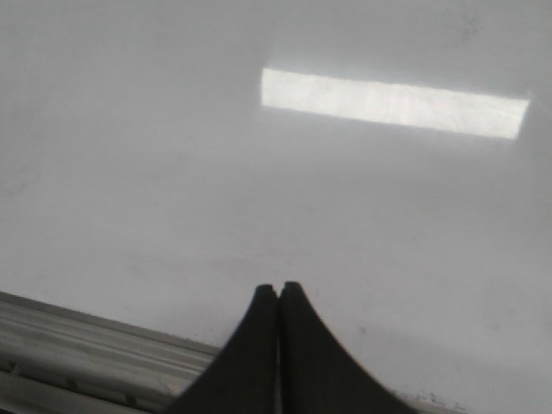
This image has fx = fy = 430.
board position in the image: (127, 128)
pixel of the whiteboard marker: Not in this picture.
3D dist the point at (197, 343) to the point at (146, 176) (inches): 2.9
